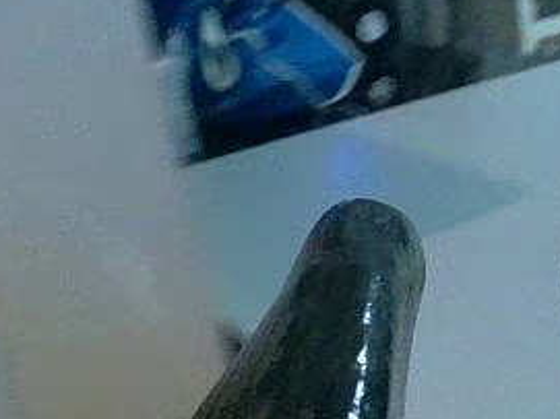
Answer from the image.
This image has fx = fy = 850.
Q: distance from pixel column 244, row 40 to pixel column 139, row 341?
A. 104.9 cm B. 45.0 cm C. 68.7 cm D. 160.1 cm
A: C
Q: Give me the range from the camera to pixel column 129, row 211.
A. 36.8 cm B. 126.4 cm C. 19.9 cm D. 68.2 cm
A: A
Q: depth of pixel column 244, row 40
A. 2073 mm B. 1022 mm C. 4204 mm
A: B
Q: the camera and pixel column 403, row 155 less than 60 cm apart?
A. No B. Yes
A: A
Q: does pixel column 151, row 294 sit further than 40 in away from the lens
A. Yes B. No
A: B
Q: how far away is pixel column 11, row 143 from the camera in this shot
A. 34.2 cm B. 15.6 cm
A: A
